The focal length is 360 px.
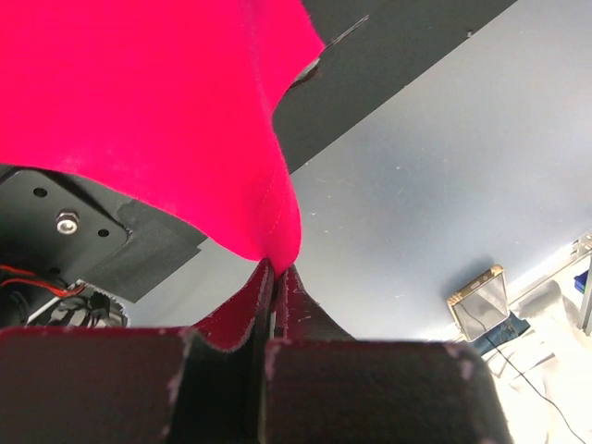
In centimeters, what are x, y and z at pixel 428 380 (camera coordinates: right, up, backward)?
(1.2, -1.3, -3.1)

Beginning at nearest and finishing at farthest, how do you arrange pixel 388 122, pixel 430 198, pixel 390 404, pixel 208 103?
pixel 390 404
pixel 208 103
pixel 388 122
pixel 430 198

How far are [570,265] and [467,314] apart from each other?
0.20 metres

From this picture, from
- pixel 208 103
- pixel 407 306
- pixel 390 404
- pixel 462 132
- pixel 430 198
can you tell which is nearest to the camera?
pixel 390 404

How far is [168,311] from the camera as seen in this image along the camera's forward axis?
28.9 cm

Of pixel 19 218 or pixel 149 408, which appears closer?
pixel 149 408

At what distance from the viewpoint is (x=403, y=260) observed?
1.194 feet

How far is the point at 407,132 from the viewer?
0.867 feet

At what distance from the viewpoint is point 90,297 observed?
247 millimetres

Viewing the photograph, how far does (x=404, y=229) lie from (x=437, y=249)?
65 mm

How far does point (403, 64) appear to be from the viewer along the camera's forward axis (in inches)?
8.91

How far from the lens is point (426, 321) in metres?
0.47

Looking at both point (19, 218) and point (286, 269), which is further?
point (19, 218)

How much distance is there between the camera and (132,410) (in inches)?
1.16

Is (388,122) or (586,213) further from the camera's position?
(586,213)

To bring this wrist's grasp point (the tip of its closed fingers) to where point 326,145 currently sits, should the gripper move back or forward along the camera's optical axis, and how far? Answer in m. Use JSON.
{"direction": "forward", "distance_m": 0.095}

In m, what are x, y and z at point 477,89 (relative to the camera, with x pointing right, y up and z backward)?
(0.134, 0.099, -0.262)

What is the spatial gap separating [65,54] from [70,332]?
158 millimetres

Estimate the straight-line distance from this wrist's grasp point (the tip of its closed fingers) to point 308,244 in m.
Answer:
0.15

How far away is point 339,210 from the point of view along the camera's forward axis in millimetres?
289

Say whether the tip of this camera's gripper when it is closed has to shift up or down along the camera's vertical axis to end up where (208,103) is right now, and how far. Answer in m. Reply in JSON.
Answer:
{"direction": "up", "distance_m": 0.073}

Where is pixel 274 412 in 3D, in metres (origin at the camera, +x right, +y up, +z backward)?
(-0.002, -0.015, -0.029)

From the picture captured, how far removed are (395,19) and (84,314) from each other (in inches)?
10.76

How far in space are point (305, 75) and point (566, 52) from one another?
0.21 meters

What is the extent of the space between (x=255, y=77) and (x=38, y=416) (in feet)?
0.56

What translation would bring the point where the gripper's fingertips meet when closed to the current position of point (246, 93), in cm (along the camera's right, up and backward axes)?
(-1.6, 7.8, -1.8)

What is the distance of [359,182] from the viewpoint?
0.28 meters
